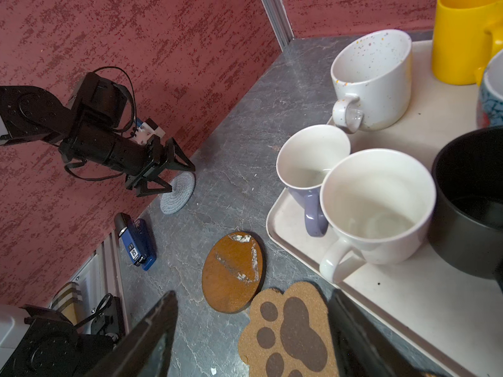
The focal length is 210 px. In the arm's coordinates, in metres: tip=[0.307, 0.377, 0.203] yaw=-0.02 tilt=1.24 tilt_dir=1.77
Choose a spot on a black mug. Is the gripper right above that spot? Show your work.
Black mug: at (491, 233)
Spot straight below the gripper: (342, 344)
Offset right in the picture: about 0.122 m
Offset up in the picture: about 0.039 m
Picture right, in the arm's axes = (cos(yaw), sin(yaw)) = (cos(-0.02), sin(-0.02)) = (1.000, -0.020)
Picture up, in the arm's axes = (-sin(yaw), cos(yaw)) = (0.020, 1.000)
Move = offset right * picture right + offset up * picture up = 0.122 * (1.000, -0.020) + 0.039 * (0.020, 1.000) = (0.123, 0.037) m
Target = tip + move = (0.307, 0.377) + (0.123, 0.037) = (0.430, 0.414) m
Distance to move = sqrt(0.123^2 + 0.037^2) = 0.128 m
Lined up (within 0.02 m)? 0.128 >= 0.02, so no
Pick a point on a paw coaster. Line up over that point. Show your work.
Paw coaster: at (285, 342)
Spot straight below the gripper: (342, 344)
Offset right in the picture: about -0.060 m
Offset up in the picture: about 0.005 m
Picture right, in the arm's axes = (cos(yaw), sin(yaw)) = (cos(-0.02), sin(-0.02)) = (1.000, -0.020)
Picture up, in the arm's axes = (-sin(yaw), cos(yaw)) = (0.020, 1.000)
Move = offset right * picture right + offset up * picture up = -0.060 * (1.000, -0.020) + 0.005 * (0.020, 1.000) = (-0.060, 0.006) m
Target = tip + move = (0.307, 0.377) + (-0.060, 0.006) = (0.247, 0.383) m
Distance to move = sqrt((-0.060)^2 + 0.006^2) = 0.060 m
Already lined up (within 0.02 m)? 0.060 >= 0.02, so no
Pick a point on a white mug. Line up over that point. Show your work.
White mug: at (371, 67)
Spot straight below the gripper: (342, 344)
Offset right in the picture: about 0.142 m
Offset up in the picture: about 0.298 m
Picture right, in the arm's axes = (cos(yaw), sin(yaw)) = (cos(-0.02), sin(-0.02)) = (1.000, -0.020)
Picture up, in the arm's axes = (-sin(yaw), cos(yaw)) = (0.020, 1.000)
Move = offset right * picture right + offset up * picture up = 0.142 * (1.000, -0.020) + 0.298 * (0.020, 1.000) = (0.148, 0.295) m
Target = tip + move = (0.307, 0.377) + (0.148, 0.295) = (0.455, 0.672) m
Distance to move = sqrt(0.148^2 + 0.295^2) = 0.330 m
Already lined up (within 0.02 m)? 0.330 >= 0.02, so no
